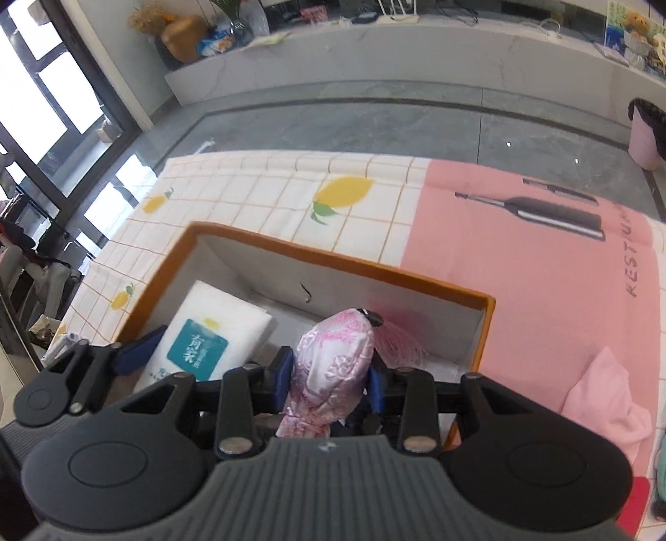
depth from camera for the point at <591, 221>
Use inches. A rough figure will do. 10in
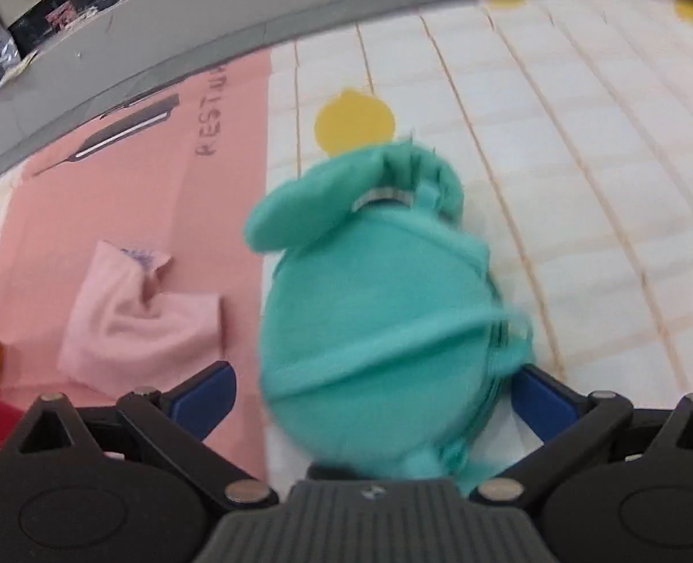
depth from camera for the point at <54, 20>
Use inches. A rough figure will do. 51in
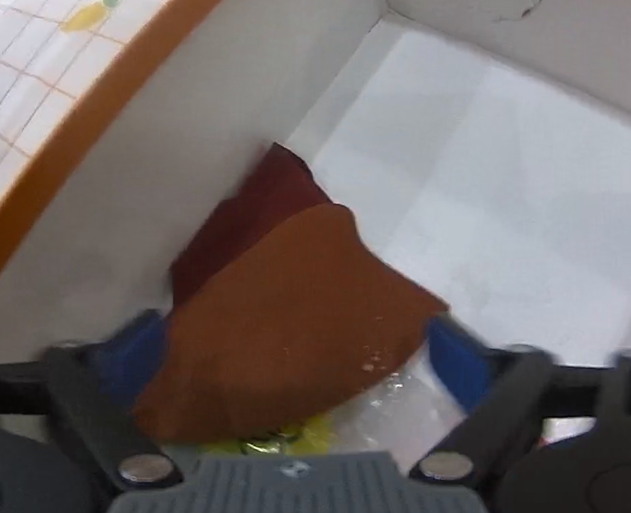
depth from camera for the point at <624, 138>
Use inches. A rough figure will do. 8in
